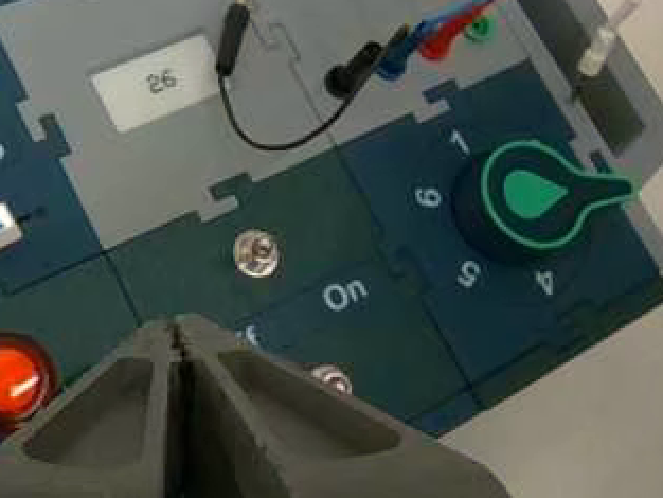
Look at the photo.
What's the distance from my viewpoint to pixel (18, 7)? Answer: 12.8 inches
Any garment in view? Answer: Nope
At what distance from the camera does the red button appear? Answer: 11.1 inches
